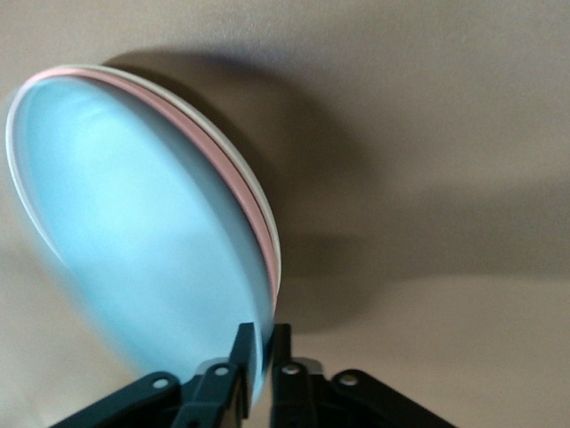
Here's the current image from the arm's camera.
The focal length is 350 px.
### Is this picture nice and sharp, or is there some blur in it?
There is some blur, especially along the lower left of the round items.

### Tell me the distance from the viewpoint to the point at <264, 209>. (Unit: cm) Answer in a sentence.
In camera coordinates, the point at <264, 209> has a depth of 15.1 cm.

### Does the point at <411, 119> fall at a range of less than 20 cm from the camera?
yes

### Could you tell me how far apart the point at <63, 229> and the point at <264, 209> really are, in cm? Answer in a sentence.
Between the point at <63, 229> and the point at <264, 209>, the distance is 13.3 cm.

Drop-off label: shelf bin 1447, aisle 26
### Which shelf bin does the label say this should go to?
The label says it should go to shelf bin 1447.

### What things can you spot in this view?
Stacked round plate-like items, gripper fingers, plain beige surface

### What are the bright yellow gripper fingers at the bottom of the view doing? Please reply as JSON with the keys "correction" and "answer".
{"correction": "The gripper fingers are black, not bright yellow.", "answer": "They are at the lower edge of the round, plate-like items."}

